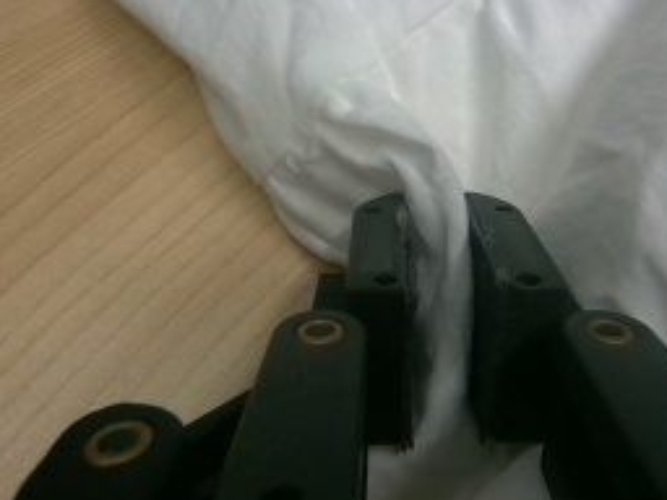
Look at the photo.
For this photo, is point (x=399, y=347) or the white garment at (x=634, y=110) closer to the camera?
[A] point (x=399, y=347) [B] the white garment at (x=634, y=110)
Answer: A
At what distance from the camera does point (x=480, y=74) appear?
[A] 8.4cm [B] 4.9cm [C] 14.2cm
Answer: C
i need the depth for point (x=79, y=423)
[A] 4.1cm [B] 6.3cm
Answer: B
